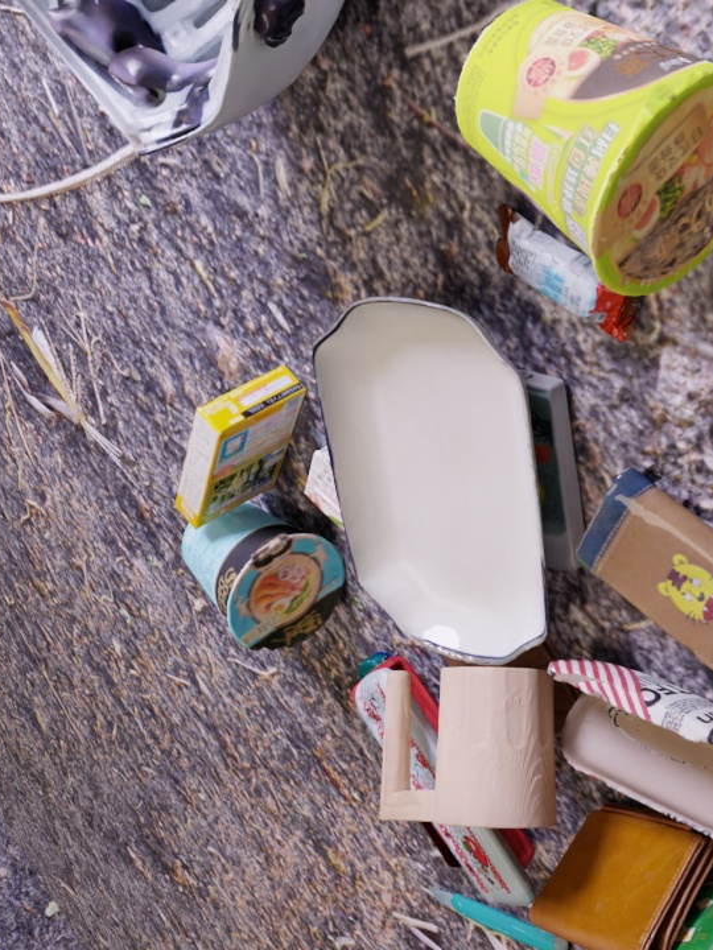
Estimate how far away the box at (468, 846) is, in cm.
93.3
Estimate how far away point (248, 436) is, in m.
0.957
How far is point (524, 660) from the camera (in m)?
0.891
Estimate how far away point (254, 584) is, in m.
0.981
